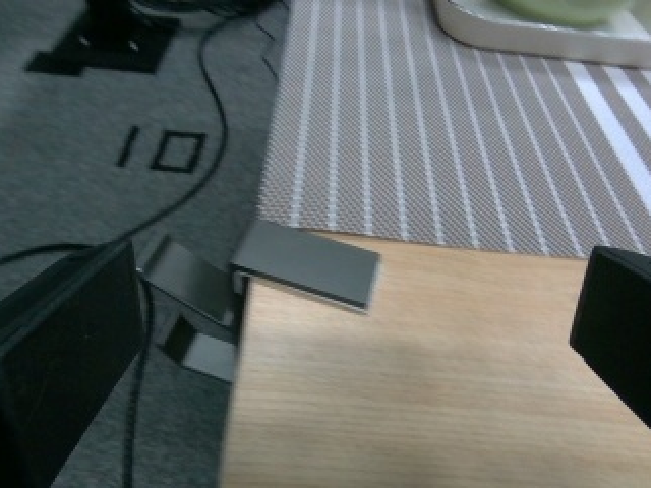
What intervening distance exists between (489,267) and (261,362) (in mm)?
84

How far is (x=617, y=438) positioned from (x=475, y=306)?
0.165 feet

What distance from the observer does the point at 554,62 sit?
0.25 meters

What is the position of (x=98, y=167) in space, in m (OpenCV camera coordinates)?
(-0.518, -0.174, 0.992)

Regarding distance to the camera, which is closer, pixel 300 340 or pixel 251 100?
pixel 300 340

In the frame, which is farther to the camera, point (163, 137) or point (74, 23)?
point (74, 23)

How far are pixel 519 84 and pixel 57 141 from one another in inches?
43.34

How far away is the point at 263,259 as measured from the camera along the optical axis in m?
0.14

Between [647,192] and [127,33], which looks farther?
[127,33]

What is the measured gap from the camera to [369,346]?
129mm

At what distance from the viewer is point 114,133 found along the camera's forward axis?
1067mm

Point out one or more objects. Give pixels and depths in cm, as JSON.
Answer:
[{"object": "grey metal clamp", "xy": [291, 269], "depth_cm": 13.8}]

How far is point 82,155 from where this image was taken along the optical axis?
1009 mm

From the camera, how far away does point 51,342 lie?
61mm

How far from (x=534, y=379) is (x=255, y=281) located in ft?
0.28

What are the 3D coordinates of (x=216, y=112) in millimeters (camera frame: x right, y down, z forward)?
(-289, -347, 1159)

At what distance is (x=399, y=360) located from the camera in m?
0.13

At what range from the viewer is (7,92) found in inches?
44.01
